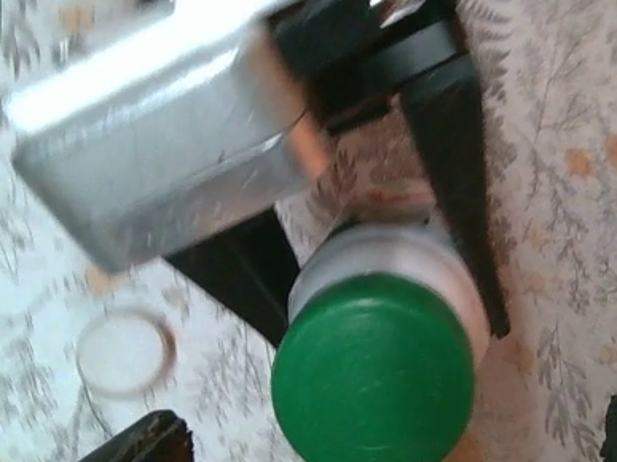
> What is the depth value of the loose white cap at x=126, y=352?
29.2 cm
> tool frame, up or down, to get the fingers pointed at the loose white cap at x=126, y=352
down
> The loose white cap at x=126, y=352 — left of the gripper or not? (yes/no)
yes
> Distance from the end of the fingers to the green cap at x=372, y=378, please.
2.0 cm
